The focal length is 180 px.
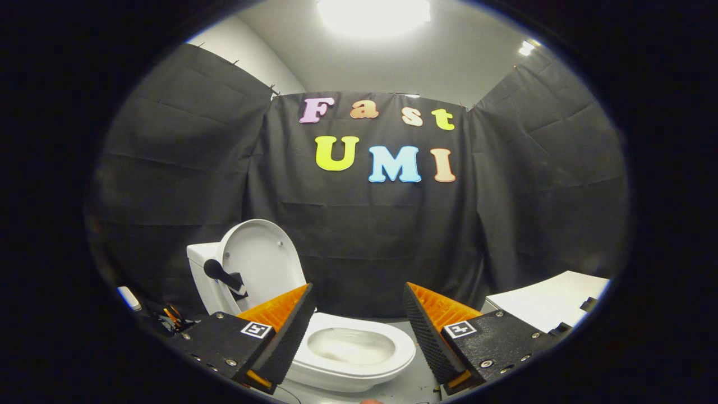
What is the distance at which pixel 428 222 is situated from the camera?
1093mm

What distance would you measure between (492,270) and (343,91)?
6.596ft

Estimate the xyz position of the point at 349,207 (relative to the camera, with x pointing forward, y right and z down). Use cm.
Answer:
(111.6, -9.1, -1.6)

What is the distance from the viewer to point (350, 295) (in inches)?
40.28

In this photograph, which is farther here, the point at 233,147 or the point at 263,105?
the point at 263,105

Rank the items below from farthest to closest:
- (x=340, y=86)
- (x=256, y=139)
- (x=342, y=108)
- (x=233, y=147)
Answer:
(x=340, y=86) → (x=342, y=108) → (x=256, y=139) → (x=233, y=147)

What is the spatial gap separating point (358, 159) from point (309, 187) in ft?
1.297

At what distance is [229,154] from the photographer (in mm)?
906

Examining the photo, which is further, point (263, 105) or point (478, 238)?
point (263, 105)

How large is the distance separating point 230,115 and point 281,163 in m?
0.604

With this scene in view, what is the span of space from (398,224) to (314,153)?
0.789 meters

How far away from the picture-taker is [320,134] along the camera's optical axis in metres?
1.252

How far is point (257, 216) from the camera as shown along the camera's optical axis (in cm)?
100.2

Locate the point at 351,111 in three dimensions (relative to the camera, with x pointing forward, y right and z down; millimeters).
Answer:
(1334, -106, -942)

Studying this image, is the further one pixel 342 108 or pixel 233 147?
pixel 342 108

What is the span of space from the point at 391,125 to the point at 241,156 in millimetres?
1123

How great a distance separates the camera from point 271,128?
1.136 m

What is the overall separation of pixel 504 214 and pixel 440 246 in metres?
0.466

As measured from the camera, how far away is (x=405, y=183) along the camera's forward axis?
1.147m

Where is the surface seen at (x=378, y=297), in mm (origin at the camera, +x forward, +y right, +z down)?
(1024, 92, 625)

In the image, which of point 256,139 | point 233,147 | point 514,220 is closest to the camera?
point 514,220

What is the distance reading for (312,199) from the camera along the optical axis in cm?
111.4

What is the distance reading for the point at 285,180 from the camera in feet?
3.634
